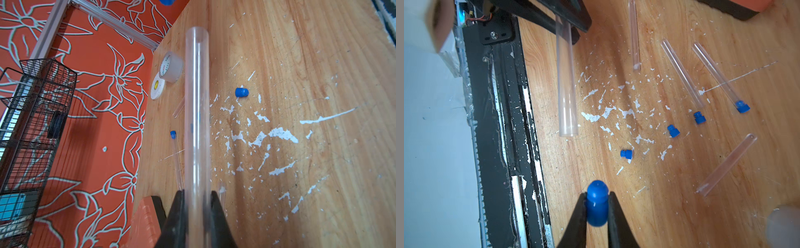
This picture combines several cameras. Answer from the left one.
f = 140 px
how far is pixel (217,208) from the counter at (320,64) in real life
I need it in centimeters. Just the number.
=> 20.7
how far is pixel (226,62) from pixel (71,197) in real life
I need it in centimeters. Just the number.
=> 64.7
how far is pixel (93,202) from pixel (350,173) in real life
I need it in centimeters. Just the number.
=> 70.2
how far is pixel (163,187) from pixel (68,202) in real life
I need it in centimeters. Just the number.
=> 35.1
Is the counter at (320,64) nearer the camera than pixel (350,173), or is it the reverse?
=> pixel (350,173)
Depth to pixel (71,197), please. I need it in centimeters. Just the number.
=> 47.8
